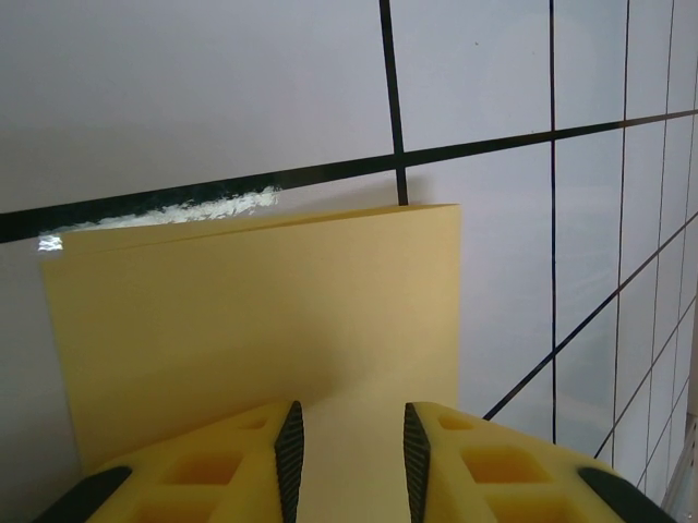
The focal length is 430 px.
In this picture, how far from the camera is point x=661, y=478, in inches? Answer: ~17.3 in
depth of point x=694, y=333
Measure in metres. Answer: ~0.521 m
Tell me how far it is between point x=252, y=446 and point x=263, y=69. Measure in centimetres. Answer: ~6.9 cm
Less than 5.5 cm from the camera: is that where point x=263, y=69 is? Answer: No
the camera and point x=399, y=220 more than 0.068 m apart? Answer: Yes
